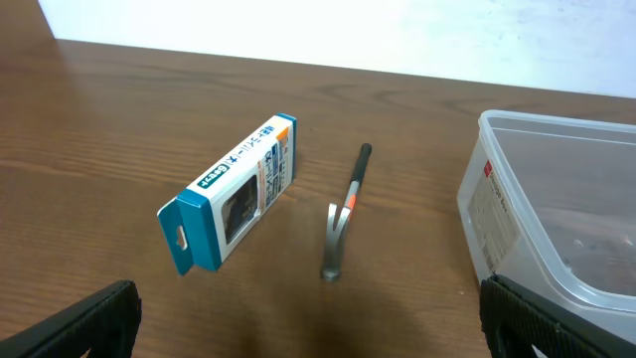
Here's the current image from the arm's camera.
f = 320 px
For alignment with the box near (209, 218), is a rightward move of the end effector required? Return a boolean. -> false
find the forward offset of the box near (209, 218) from the fingertips along the approach axis
Give it in centimetres. Number only. -> 12.0
